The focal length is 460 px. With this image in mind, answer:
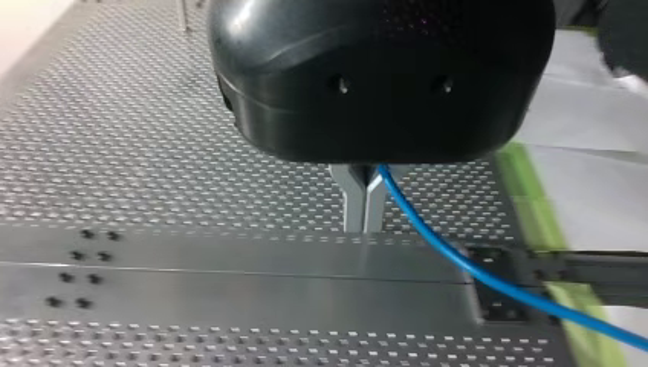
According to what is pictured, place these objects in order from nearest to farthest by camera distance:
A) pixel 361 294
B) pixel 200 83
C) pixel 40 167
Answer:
pixel 361 294 < pixel 40 167 < pixel 200 83

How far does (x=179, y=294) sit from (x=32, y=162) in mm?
306

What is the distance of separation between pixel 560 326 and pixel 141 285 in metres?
0.451

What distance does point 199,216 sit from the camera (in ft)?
1.885

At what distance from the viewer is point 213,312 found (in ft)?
1.584

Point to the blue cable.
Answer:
[459, 259]

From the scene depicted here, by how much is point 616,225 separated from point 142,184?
0.624m

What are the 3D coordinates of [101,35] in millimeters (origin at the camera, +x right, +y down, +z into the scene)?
(-425, -303, 870)

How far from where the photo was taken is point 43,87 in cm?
74.2

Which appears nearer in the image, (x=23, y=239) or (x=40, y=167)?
(x=23, y=239)

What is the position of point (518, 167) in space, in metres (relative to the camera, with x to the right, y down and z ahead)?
(0.277, -0.045, 0.681)

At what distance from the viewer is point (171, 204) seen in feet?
1.919

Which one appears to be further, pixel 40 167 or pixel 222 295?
pixel 40 167

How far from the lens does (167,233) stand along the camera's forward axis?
55.3 centimetres

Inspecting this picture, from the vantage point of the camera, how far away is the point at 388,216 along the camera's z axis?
1.952 feet

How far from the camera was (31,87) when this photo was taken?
29.15 inches

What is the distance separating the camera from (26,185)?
591mm

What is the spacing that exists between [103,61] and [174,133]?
0.250m
